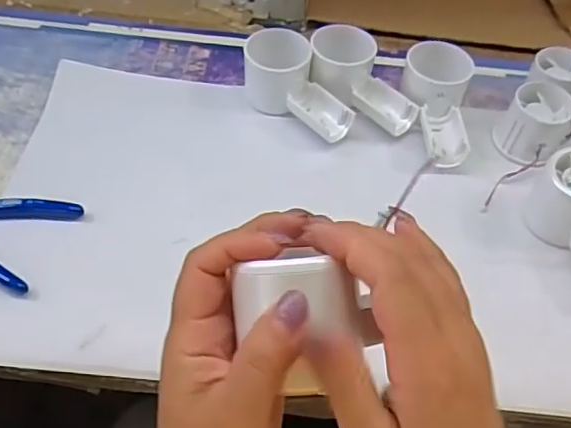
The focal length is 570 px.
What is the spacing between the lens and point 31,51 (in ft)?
1.828

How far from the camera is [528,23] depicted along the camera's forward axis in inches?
25.31

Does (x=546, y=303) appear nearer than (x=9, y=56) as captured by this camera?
Yes

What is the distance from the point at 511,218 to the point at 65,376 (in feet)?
1.160

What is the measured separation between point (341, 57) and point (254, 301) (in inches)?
13.19

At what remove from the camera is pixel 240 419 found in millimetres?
227

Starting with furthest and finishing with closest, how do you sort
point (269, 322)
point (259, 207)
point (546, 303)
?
point (259, 207) > point (546, 303) > point (269, 322)

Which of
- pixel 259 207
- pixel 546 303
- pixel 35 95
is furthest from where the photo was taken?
pixel 35 95

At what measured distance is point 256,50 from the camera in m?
0.499

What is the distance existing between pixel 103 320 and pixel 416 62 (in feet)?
1.116

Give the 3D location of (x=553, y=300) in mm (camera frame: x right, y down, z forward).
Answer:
(197, 64, 416)

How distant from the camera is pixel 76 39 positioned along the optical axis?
0.570 m

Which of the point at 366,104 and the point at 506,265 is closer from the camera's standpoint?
the point at 506,265

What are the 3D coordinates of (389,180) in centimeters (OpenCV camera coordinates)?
(9.0, -2.9, 48.9)

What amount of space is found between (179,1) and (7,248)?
0.346 metres

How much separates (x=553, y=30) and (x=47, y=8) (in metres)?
0.550

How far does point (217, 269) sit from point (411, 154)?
29.7cm

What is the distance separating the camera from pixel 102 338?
38.8 cm

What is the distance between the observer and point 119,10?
61.4cm

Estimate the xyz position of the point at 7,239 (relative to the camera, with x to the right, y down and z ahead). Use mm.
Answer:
(-204, 19, 419)

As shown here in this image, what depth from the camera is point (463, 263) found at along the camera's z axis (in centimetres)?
44.6

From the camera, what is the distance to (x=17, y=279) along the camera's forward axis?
400 mm

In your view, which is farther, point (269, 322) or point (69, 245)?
point (69, 245)
